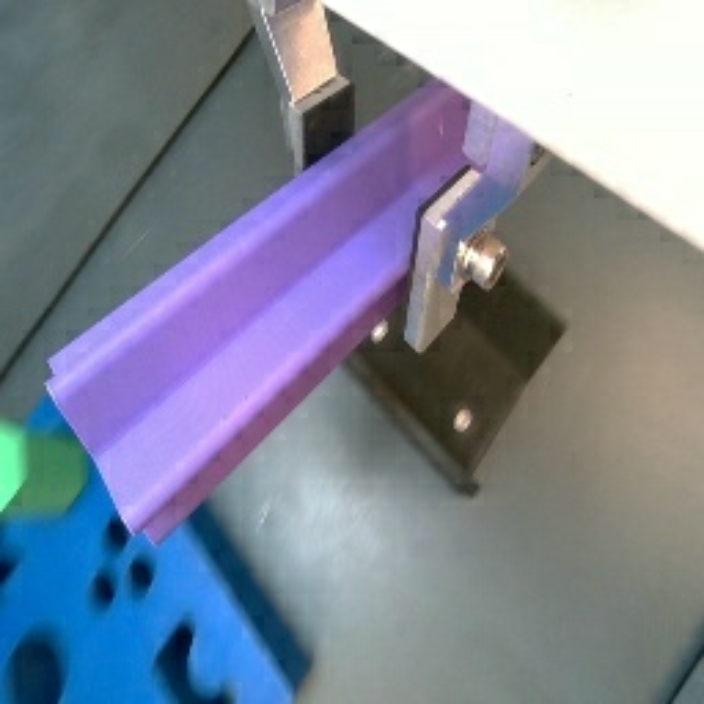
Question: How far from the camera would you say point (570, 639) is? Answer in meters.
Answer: 0.275 m

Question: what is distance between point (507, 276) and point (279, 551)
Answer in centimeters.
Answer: 21.4 cm

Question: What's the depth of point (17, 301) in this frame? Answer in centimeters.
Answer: 35.5 cm

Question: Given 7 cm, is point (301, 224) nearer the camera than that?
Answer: no

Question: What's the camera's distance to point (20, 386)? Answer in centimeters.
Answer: 36.5 cm

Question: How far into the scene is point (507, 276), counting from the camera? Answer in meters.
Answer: 0.282 m

